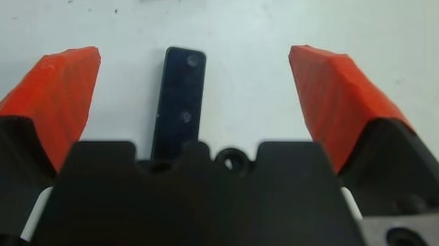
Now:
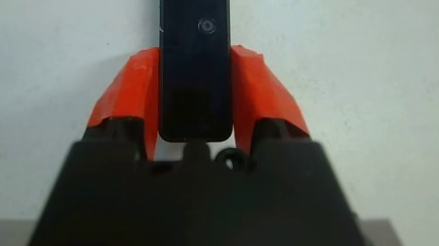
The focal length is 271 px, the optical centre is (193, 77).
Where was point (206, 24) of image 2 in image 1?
[186, 114]
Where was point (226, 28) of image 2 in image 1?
[199, 118]
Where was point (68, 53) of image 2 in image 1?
[95, 118]
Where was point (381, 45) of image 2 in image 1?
[302, 137]
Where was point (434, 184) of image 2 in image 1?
hidden
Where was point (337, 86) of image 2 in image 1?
hidden
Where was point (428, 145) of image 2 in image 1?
hidden
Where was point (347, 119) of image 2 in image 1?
hidden
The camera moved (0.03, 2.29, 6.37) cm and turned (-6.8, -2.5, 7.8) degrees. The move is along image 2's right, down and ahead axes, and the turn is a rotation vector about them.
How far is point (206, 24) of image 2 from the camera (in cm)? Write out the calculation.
In image 1: (186, 114)
Lens distortion: small
Corrected for the turn = (186, 114) rotated by (6.8, 2.5, -7.8) degrees = (201, 82)
Disparity in y = 82 − 24 = 58 px
Pixels from centre = 82 − 77 = 5 px
Depth = (focal length × move down − pixels from centre × move ahead) / disparity = (271 × 2.29 − 5 × 6.37) / 58 = (620.59 − 31.85) / 58 = 588.74 / 58 = 10.2 cm
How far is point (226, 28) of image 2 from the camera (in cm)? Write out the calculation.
In image 1: (199, 118)
Lens distortion: small
Corrected for the turn = (199, 118) rotated by (6.8, 2.5, -7.8) degrees = (214, 84)
Disparity in y = 84 − 28 = 56 px
Pixels from centre = 84 − 77 = 7 px
Depth = (focal length × move down − pixels from centre × move ahead) / disparity = (271 × 2.29 − 7 × 6.37) / 56 = (620.59 − 44.59) / 56 = 576 / 56 = 10.3 cm
